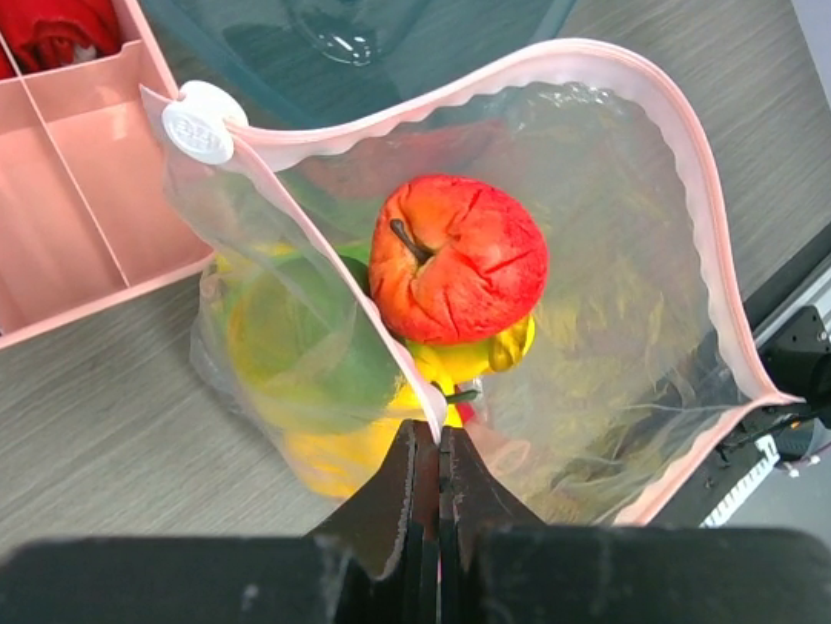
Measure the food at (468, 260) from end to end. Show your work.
Real size ≈ 6.4 cm
Opposite edges: (370, 260), (547, 260)
Size in pixels = 547 - 370 = 177 px
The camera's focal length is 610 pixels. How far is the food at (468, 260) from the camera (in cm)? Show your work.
Depth = focal length · real size / size in pixels = 610 · 6.4 / 177 = 22.1 cm
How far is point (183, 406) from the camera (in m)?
0.388
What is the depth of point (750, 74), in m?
0.610
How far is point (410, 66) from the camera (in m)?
0.449
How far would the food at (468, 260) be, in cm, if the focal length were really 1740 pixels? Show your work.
Depth = focal length · real size / size in pixels = 1740 · 6.4 / 177 = 62.9 cm
